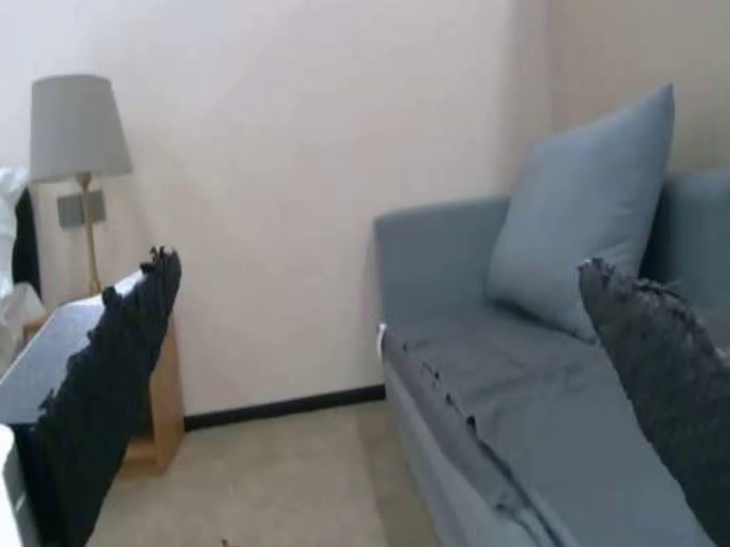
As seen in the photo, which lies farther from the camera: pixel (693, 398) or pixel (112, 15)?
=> pixel (112, 15)
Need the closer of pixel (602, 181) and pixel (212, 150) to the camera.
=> pixel (602, 181)
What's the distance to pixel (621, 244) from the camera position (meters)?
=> 1.18 metres
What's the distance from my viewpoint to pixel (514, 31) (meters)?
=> 1.93 metres
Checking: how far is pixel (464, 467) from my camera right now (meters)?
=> 0.77 metres
